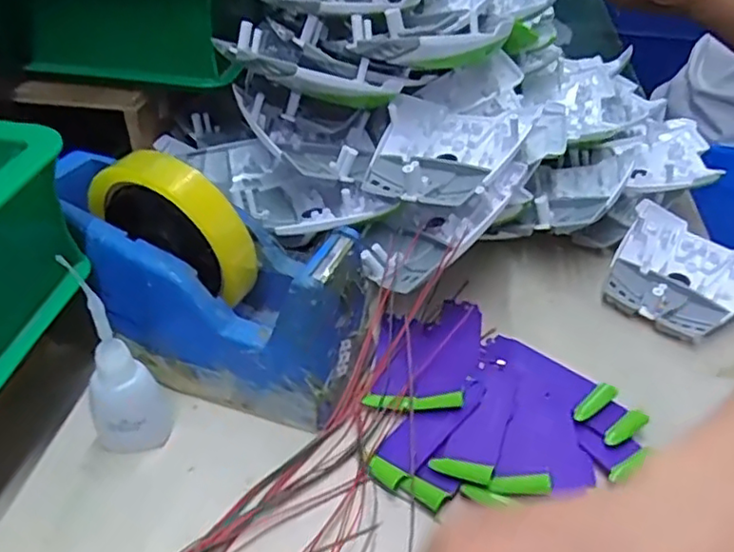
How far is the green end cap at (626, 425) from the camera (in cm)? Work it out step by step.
Endpoints: (606, 445), (643, 412)
Real size ≈ 2.6 cm
Size in pixels = √((643 - 606)² + (445 - 412)²) = 50 px
Focal length ≈ 640 px
Depth = focal length × real size / size in pixels = 640 × 2.6 / 50 = 33.3 cm
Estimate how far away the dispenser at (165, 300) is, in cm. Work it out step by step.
Endpoints: (62, 211), (366, 300)
Real size ≈ 17.5 cm
Size in pixels = √((366 - 62)² + (300 - 211)²) = 317 px
Depth = focal length × real size / size in pixels = 640 × 17.5 / 317 = 35.3 cm
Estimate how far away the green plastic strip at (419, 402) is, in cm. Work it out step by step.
Endpoints: (362, 404), (464, 400)
Real size ≈ 5.5 cm
Size in pixels = √((464 - 362)² + (404 - 400)²) = 102 px
Depth = focal length × real size / size in pixels = 640 × 5.5 / 102 = 34.5 cm
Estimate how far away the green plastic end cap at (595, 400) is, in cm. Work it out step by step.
Endpoints: (576, 421), (611, 385)
Real size ≈ 2.7 cm
Size in pixels = √((611 - 576)² + (421 - 385)²) = 50 px
Depth = focal length × real size / size in pixels = 640 × 2.7 / 50 = 34.6 cm
